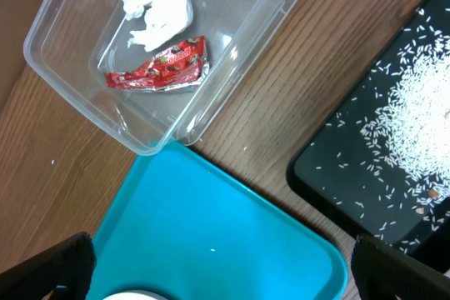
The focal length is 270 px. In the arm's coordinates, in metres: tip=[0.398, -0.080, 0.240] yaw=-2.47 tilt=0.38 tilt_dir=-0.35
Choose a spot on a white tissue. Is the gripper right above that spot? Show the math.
White tissue: pixel (169, 13)
Going straight down, the gripper lands at: (263, 156)
Offset right in the picture ≈ -0.107 m
Offset up in the picture ≈ 0.166 m
Picture right, in the arm's axes = (cos(yaw), sin(yaw)) = (cos(-2.47), sin(-2.47)) = (-0.783, -0.622)
Picture up, in the arm's axes = (-sin(yaw), cos(yaw)) = (0.622, -0.783)
Move = offset right × picture right + offset up × picture up = -0.107 × (-0.783, -0.622) + 0.166 × (0.622, -0.783) = (0.187, -0.063) m
Target = tip + move = (0.398, -0.080) + (0.187, -0.063) = (0.585, -0.143) m
Distance to move = √(0.187² + (-0.063)²) = 0.197 m
Lined up (within 0.02 m)? 0.197 ≥ 0.02, so no
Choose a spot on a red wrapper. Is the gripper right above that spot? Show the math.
Red wrapper: pixel (175, 71)
Going straight down, the gripper lands at: (263, 156)
Offset right in the picture ≈ -0.106 m
Offset up in the picture ≈ 0.103 m
Picture right, in the arm's axes = (cos(yaw), sin(yaw)) = (cos(-2.47), sin(-2.47)) = (-0.783, -0.622)
Picture up, in the arm's axes = (-sin(yaw), cos(yaw)) = (0.622, -0.783)
Move = offset right × picture right + offset up × picture up = -0.106 × (-0.783, -0.622) + 0.103 × (0.622, -0.783) = (0.147, -0.015) m
Target = tip + move = (0.398, -0.080) + (0.147, -0.015) = (0.545, -0.095) m
Distance to move = √(0.147² + (-0.015)²) = 0.148 m
Lined up (within 0.02 m)? 0.148 ≥ 0.02, so no
